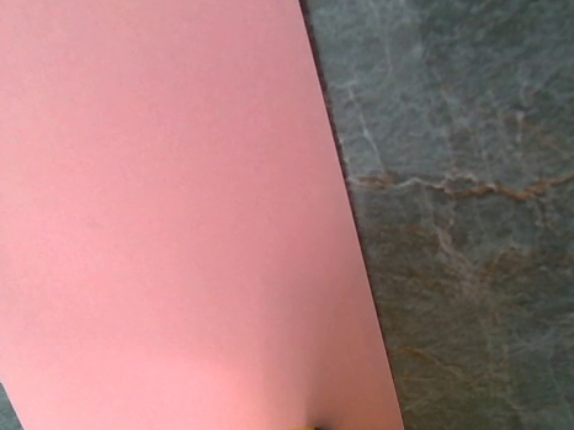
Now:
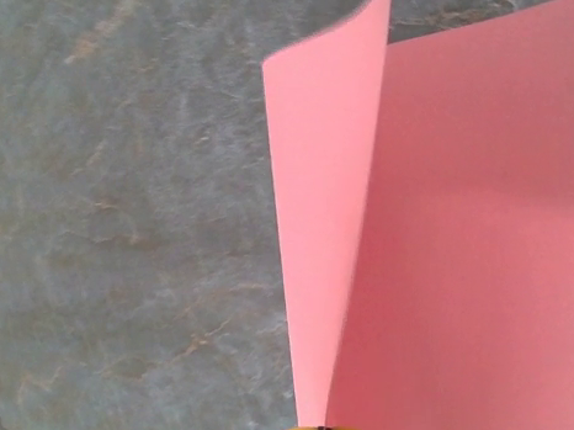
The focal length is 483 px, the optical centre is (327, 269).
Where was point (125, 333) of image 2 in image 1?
out of view
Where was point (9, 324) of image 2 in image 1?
out of view
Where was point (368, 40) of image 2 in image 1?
out of view
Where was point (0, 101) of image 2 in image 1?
out of view
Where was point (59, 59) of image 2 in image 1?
out of view
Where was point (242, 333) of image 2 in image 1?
out of view
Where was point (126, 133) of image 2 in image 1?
out of view
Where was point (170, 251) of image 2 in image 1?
out of view
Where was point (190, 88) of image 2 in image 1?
out of view
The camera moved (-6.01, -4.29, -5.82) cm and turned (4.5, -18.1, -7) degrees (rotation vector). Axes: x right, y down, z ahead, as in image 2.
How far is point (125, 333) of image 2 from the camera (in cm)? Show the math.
Match in image 1: out of view, so can't triangulate
Depth ≈ 30.7 cm
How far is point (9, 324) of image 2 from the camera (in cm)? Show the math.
Match in image 1: out of view, so can't triangulate
Depth ≈ 46.2 cm
